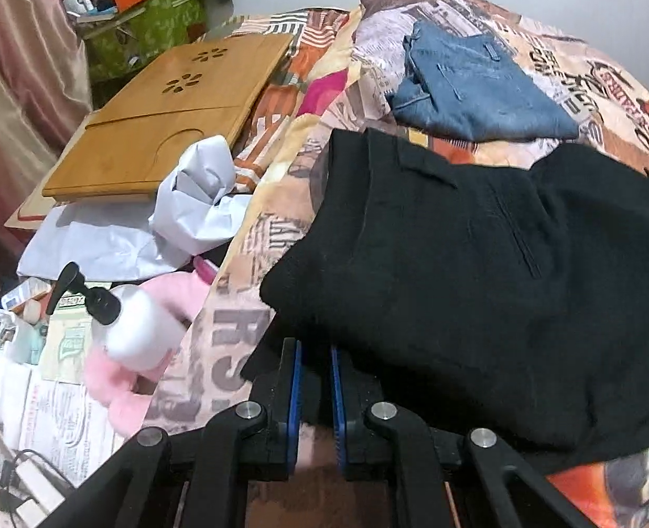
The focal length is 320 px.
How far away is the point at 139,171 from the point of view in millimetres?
347

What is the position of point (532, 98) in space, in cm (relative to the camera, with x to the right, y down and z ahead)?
(28.4, -22.4, 32.8)

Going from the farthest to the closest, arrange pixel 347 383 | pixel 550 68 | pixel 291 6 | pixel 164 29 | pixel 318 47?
1. pixel 291 6
2. pixel 164 29
3. pixel 318 47
4. pixel 550 68
5. pixel 347 383

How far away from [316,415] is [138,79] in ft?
2.33

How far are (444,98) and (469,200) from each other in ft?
0.72

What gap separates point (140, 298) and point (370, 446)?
0.23 meters

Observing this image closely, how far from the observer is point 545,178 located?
0.663 feet

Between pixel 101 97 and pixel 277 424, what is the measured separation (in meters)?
1.67

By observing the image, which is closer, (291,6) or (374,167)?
(374,167)

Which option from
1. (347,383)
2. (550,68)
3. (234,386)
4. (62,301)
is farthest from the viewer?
(550,68)

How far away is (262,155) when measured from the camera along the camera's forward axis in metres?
0.41

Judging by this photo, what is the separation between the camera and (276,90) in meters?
0.50

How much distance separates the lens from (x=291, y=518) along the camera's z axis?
0.347 ft

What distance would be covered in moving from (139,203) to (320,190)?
1.088ft

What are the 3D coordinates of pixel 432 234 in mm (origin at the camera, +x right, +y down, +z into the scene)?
(56, -15, 160)

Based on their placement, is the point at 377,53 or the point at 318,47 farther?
the point at 318,47

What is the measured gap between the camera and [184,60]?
539 millimetres

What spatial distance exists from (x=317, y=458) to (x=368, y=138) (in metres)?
0.20

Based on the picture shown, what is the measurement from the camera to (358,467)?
0.06 m

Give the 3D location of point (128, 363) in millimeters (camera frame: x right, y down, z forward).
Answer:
(-160, 81, 218)

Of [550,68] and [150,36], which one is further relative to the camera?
[150,36]

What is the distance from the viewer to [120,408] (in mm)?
254

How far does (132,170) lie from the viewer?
1.148ft
